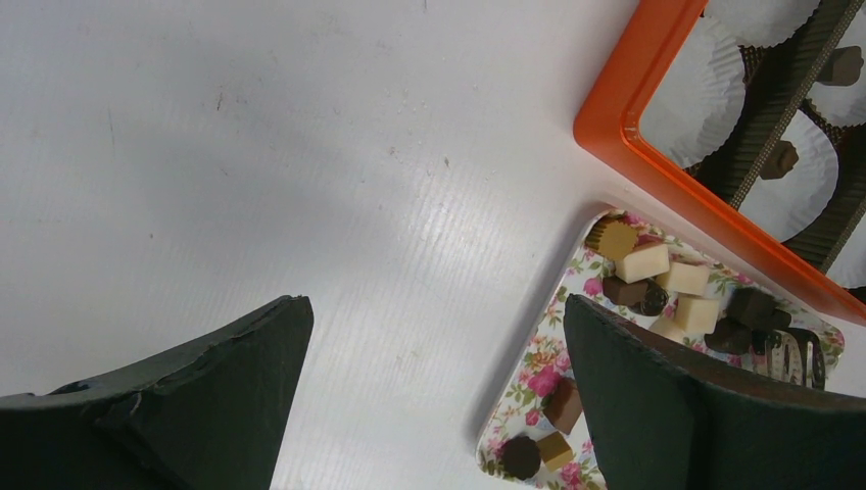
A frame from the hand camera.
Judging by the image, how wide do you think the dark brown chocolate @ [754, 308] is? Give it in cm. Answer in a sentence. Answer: Edge to edge, the dark brown chocolate @ [754, 308] spans 3.3 centimeters.
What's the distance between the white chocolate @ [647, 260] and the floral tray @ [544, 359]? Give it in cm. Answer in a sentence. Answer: The segment joining the white chocolate @ [647, 260] and the floral tray @ [544, 359] has a length of 10.3 centimeters.
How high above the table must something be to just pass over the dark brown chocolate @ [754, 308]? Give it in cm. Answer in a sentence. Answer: The top of the dark brown chocolate @ [754, 308] is 1.9 centimeters above the table.
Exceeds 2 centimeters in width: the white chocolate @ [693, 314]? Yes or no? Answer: yes
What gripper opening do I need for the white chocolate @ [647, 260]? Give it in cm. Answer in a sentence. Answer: The breadth of the white chocolate @ [647, 260] is about 2.4 centimeters.
